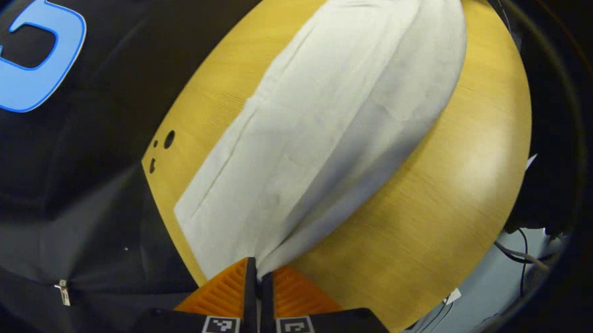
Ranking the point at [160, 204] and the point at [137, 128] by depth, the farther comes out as the point at [137, 128].
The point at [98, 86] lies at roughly 29.8 centimetres from the camera.
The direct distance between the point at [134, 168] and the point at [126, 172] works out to 3.2 centimetres.
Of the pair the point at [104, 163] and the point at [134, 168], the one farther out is the point at [134, 168].
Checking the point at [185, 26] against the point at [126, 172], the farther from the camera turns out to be the point at [126, 172].
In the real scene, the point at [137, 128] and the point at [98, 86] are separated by 19.6 centimetres, point to point.
